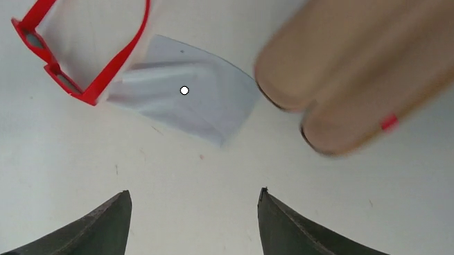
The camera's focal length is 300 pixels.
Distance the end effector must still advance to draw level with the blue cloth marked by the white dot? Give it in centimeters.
15.9
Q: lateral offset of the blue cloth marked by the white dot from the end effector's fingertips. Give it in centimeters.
1.0 to the left
